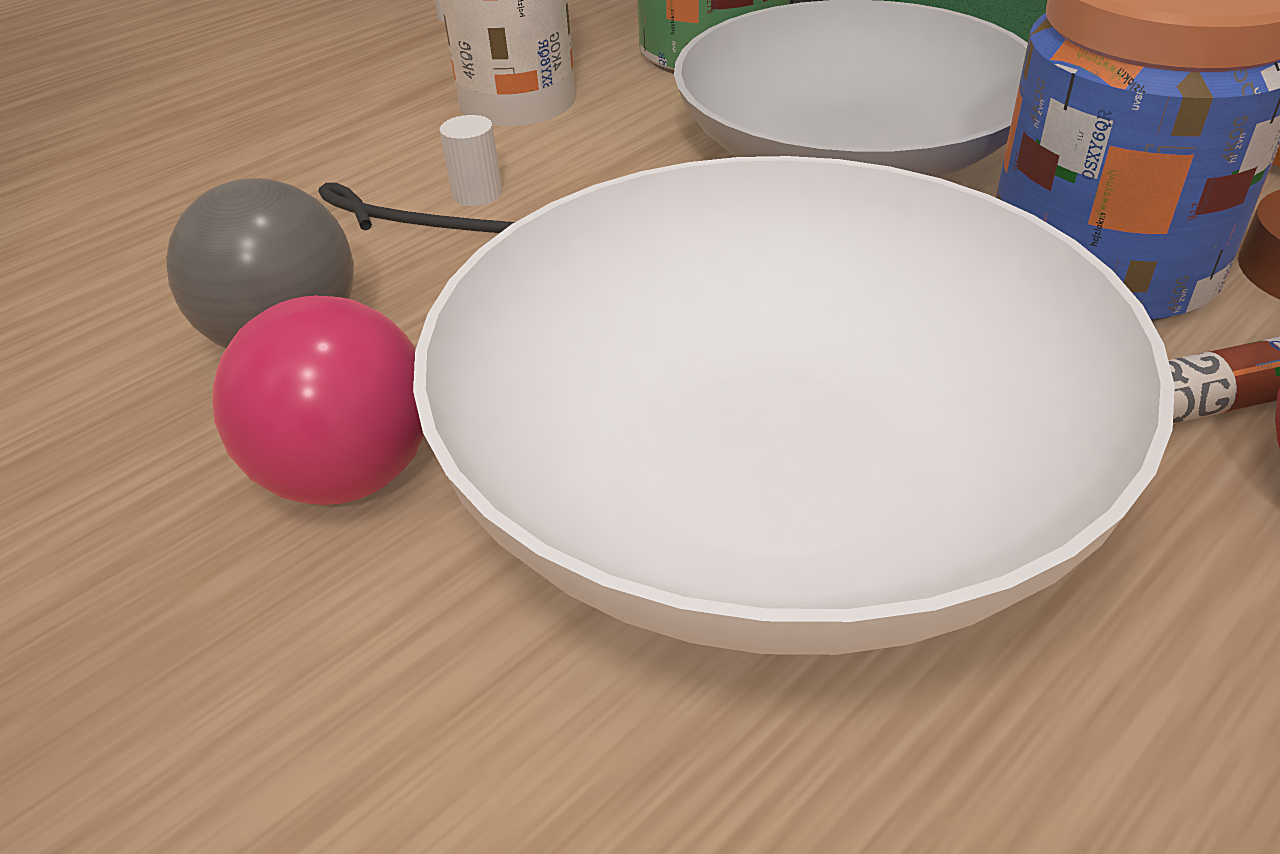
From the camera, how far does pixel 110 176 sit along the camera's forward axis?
17.59 inches

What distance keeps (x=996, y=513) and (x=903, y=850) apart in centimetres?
9.1

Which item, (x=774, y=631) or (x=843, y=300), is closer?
(x=774, y=631)

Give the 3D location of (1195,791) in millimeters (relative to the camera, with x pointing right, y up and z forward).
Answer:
(117, -77, 216)

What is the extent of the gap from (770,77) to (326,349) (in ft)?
0.933

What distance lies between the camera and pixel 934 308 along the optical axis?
317 mm

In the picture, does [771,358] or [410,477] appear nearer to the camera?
[410,477]

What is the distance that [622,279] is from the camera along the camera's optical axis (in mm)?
329

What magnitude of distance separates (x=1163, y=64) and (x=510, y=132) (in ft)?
0.894

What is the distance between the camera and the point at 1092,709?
23.2 centimetres

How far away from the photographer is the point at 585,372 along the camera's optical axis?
312 mm

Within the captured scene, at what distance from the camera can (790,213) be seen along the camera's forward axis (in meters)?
0.334

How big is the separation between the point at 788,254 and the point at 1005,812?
185 mm

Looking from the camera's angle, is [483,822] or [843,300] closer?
[483,822]

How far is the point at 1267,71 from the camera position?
28.1 centimetres

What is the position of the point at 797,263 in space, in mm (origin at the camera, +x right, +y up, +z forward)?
(51, 53, 335)

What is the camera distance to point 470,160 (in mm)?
400

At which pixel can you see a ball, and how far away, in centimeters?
[318, 400], 25.3 centimeters
